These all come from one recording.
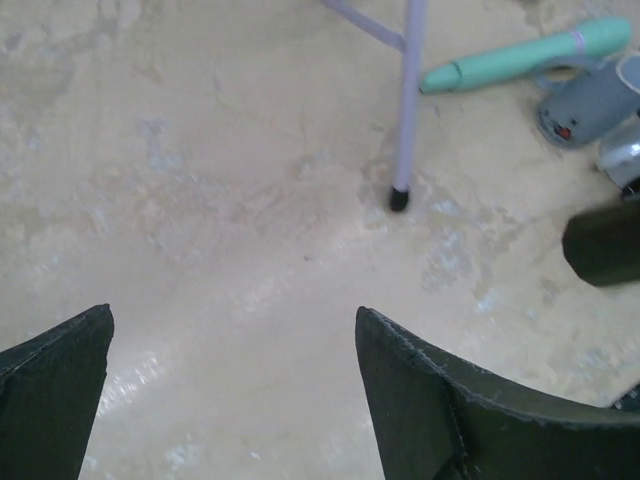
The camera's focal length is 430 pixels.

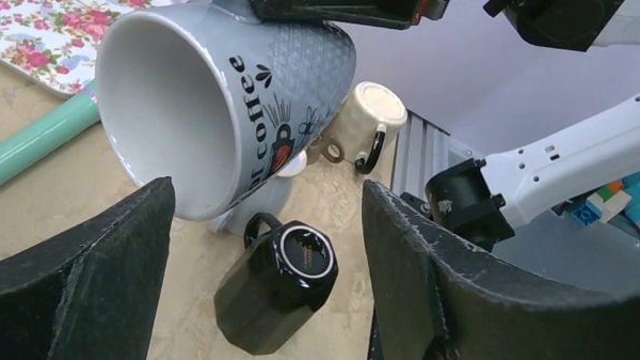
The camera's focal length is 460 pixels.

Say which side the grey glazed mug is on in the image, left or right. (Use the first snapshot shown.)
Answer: right
